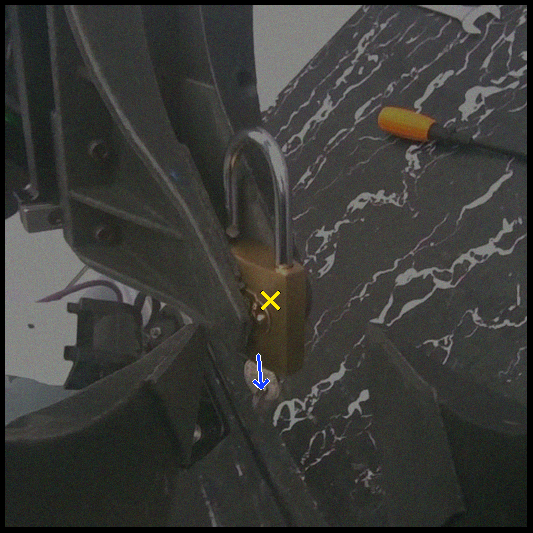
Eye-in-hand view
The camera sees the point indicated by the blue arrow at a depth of 15.0 cm.
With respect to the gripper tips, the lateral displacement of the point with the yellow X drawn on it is 0.4 cm to the left.
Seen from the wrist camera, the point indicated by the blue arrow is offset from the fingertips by 0.8 cm to the left.
